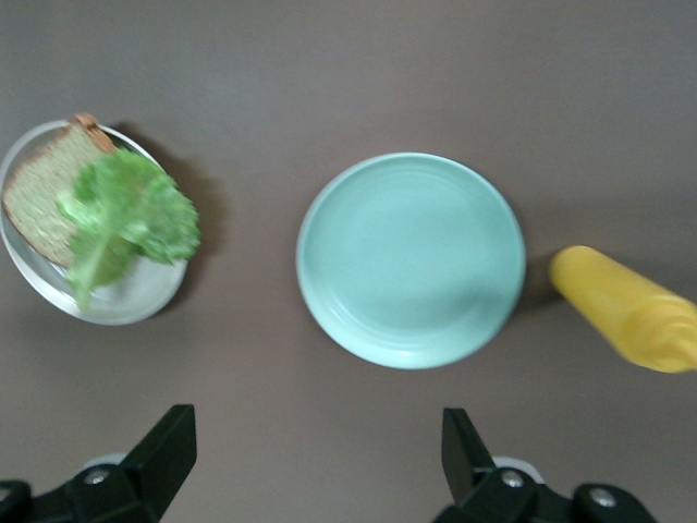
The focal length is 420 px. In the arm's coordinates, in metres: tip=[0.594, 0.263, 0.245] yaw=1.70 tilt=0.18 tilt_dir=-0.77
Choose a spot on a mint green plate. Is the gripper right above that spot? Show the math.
Mint green plate: pixel (410, 260)
Where the gripper would land: (374, 267)
Error right in the picture ≈ 0.033 m
Error up in the picture ≈ 0.007 m
Picture right, in the arm's axes = (cos(yaw), sin(yaw)) = (cos(1.70), sin(1.70)) = (-0.129, 0.992)
Picture up, in the arm's axes = (-sin(yaw), cos(yaw)) = (-0.992, -0.129)
Move = error right × picture right + error up × picture up = 0.033 × (-0.129, 0.992) + 0.007 × (-0.992, -0.129) = (-0.011, 0.032) m
New position = tip + move = (0.594, 0.263) + (-0.011, 0.032) = (0.583, 0.295) m
Length of the move = √((-0.011)² + 0.032²) = 0.034 m
Lined up (within 0.02 m)? 0.034 ≥ 0.02, so no
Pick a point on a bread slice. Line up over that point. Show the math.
Bread slice: pixel (47, 174)
Where the gripper would land: (374, 267)
Error right in the picture ≈ -0.298 m
Error up in the picture ≈ 0.091 m
Picture right, in the arm's axes = (cos(yaw), sin(yaw)) = (cos(1.70), sin(1.70)) = (-0.129, 0.992)
Picture up, in the arm's axes = (-sin(yaw), cos(yaw)) = (-0.992, -0.129)
Move = error right × picture right + error up × picture up = -0.298 × (-0.129, 0.992) + 0.091 × (-0.992, -0.129) = (-0.052, -0.307) m
New position = tip + move = (0.594, 0.263) + (-0.052, -0.307) = (0.542, -0.044) m
Length of the move = √((-0.052)² + (-0.307)²) = 0.311 m
Lined up before moving (within 0.02 m)? 0.311 ≥ 0.02, so no
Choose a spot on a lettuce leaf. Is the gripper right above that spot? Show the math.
Lettuce leaf: pixel (129, 211)
Where the gripper would land: (374, 267)
Error right in the picture ≈ -0.215 m
Error up in the picture ≈ 0.057 m
Picture right, in the arm's axes = (cos(yaw), sin(yaw)) = (cos(1.70), sin(1.70)) = (-0.129, 0.992)
Picture up, in the arm's axes = (-sin(yaw), cos(yaw)) = (-0.992, -0.129)
Move = error right × picture right + error up × picture up = -0.215 × (-0.129, 0.992) + 0.057 × (-0.992, -0.129) = (-0.029, -0.221) m
New position = tip + move = (0.594, 0.263) + (-0.029, -0.221) = (0.565, 0.042) m
Length of the move = √((-0.029)² + (-0.221)²) = 0.223 m
Lined up (within 0.02 m)? 0.223 ≥ 0.02, so no
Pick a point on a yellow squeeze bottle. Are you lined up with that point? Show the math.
Yellow squeeze bottle: pixel (647, 321)
Where the gripper would land: (374, 267)
Error right in the picture ≈ 0.171 m
Error up in the picture ≈ 0.004 m
Picture right, in the arm's axes = (cos(yaw), sin(yaw)) = (cos(1.70), sin(1.70)) = (-0.129, 0.992)
Picture up, in the arm's axes = (-sin(yaw), cos(yaw)) = (-0.992, -0.129)
Move = error right × picture right + error up × picture up = 0.171 × (-0.129, 0.992) + 0.004 × (-0.992, -0.129) = (-0.026, 0.169) m
New position = tip + move = (0.594, 0.263) + (-0.026, 0.169) = (0.568, 0.432) m
Length of the move = √((-0.026)² + 0.169²) = 0.171 m
Lined up (within 0.02 m)? 0.171 ≥ 0.02, so no
